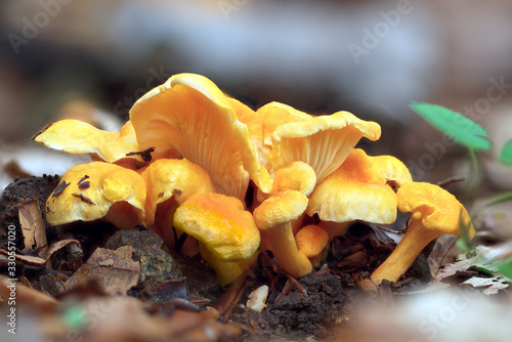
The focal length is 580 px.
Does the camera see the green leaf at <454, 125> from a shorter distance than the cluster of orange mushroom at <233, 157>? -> yes
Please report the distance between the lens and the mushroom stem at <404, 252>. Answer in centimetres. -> It's roughly 19.1 cm from the lens.
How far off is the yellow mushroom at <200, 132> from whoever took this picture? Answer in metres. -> Estimated at 0.185 m.
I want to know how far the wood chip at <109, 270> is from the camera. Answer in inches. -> 6.3 in.
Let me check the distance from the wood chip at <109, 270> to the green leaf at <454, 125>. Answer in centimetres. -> I get 10.0 cm.
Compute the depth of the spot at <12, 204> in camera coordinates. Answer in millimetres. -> Roughly 189 mm.
